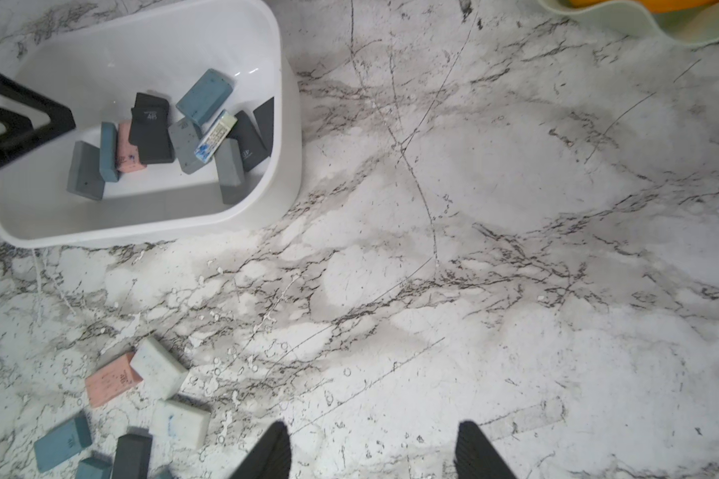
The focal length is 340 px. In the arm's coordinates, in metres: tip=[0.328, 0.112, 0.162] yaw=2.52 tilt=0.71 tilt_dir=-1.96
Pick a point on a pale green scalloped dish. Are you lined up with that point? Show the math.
Pale green scalloped dish: at (691, 27)
Where the gripper would land if lowered straight down: (417, 379)
Gap right in the picture ≈ 0.173 m
Gap up in the picture ≈ 0.199 m
Picture right, in the arm's axes = (cos(yaw), sin(yaw)) = (cos(2.52), sin(2.52)) = (-0.813, 0.582)
Picture up, in the arm's axes = (-sin(yaw), cos(yaw)) = (-0.582, -0.813)
Move = gap right · picture right + gap up · picture up = 0.173 · (-0.813, 0.582) + 0.199 · (-0.582, -0.813) = (-0.256, -0.061) m
Goal = tip + move = (0.328, 0.112) + (-0.256, -0.061) = (0.072, 0.051) m
Distance to move = √((-0.256)² + (-0.061)²) = 0.263 m
Lined up (within 0.02 m)? 0.263 ≥ 0.02, so no
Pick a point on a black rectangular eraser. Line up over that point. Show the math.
Black rectangular eraser: at (129, 476)
Where the gripper would land if lowered straight down: (417, 379)
Gap right in the picture ≈ -0.225 m
Gap up in the picture ≈ -0.075 m
Picture right, in the arm's axes = (cos(yaw), sin(yaw)) = (cos(2.52), sin(2.52)) = (-0.813, 0.582)
Picture up, in the arm's axes = (-sin(yaw), cos(yaw)) = (-0.582, -0.813)
Move = gap right · picture right + gap up · picture up = -0.225 · (-0.813, 0.582) + (-0.075) · (-0.582, -0.813) = (0.227, -0.070) m
Goal = tip + move = (0.328, 0.112) + (0.227, -0.070) = (0.555, 0.042) m
Distance to move = √(0.227² + (-0.070)²) = 0.238 m
Lined up to begin with (within 0.02 m)? 0.238 ≥ 0.02, so no
